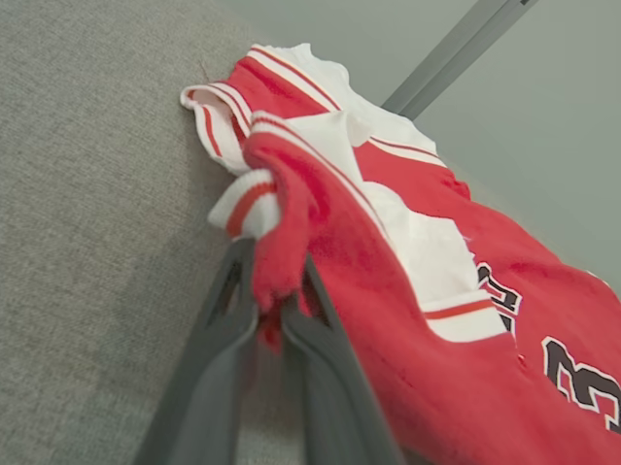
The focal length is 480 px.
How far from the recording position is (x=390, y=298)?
138mm

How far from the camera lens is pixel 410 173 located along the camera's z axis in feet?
0.98

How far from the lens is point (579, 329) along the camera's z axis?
31.2 cm

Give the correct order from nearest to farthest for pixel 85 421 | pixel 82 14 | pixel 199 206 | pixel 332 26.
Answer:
1. pixel 85 421
2. pixel 199 206
3. pixel 82 14
4. pixel 332 26

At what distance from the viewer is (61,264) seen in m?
0.13

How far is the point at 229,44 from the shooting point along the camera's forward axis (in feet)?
0.91

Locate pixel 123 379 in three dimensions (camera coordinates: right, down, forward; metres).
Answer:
(-0.050, 0.040, 0.123)

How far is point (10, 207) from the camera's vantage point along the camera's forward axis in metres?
0.13

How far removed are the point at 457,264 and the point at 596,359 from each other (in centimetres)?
14.7

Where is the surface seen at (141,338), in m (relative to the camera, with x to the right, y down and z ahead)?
(-0.048, 0.031, 0.133)

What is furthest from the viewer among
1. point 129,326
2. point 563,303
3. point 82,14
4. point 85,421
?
point 563,303

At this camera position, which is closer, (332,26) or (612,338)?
(612,338)

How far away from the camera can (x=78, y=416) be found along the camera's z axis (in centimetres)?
11.2

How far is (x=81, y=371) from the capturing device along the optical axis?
11.8cm

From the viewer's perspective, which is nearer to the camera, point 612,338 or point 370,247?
point 370,247

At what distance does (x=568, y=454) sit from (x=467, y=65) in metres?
0.59

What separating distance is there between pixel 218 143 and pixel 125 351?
0.10 meters

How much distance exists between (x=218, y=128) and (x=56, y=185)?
0.08m

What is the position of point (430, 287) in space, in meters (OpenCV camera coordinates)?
(0.046, 0.021, 0.190)

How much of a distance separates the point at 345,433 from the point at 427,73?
26.31 inches

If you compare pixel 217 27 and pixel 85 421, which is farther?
pixel 217 27

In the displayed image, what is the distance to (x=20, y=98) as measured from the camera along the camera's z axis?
6.05 inches

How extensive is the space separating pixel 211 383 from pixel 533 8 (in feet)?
2.29
